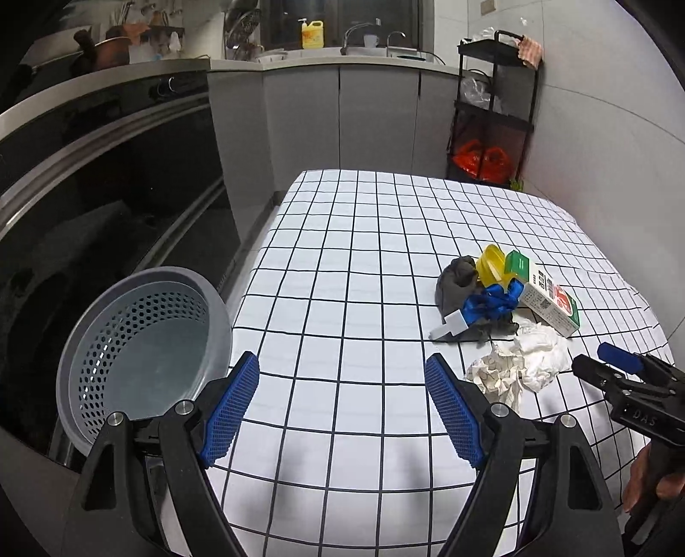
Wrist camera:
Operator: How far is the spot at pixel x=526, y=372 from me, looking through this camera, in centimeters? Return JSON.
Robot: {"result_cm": 19.7}
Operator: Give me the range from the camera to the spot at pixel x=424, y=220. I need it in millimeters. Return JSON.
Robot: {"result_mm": 410}
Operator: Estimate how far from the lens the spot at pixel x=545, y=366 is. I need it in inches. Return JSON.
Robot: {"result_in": 7.5}
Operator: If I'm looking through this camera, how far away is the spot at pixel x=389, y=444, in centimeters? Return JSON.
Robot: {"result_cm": 17.5}
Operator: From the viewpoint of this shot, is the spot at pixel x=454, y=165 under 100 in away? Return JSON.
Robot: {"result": true}
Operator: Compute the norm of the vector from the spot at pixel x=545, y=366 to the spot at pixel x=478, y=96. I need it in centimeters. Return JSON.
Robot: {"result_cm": 99.7}
